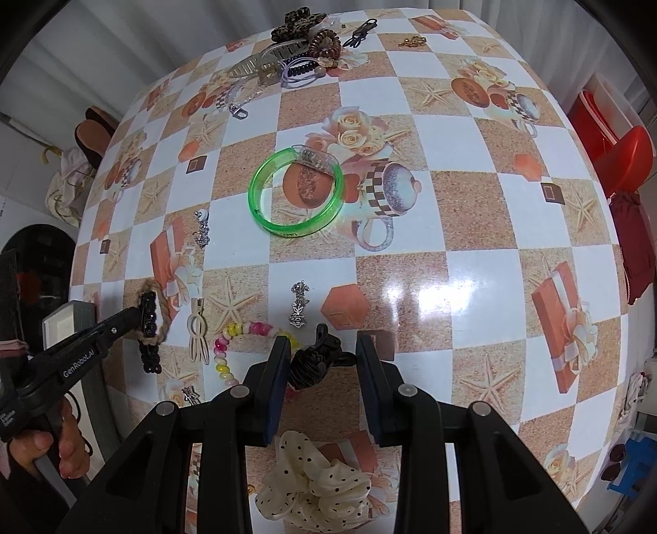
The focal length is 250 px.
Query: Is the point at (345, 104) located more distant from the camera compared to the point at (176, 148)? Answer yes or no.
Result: no
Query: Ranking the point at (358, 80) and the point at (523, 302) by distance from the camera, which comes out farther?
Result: the point at (358, 80)
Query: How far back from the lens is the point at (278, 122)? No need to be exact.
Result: 21 centimeters
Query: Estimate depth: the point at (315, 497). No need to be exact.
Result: 11 centimeters
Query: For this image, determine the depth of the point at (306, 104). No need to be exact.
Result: 21 centimeters
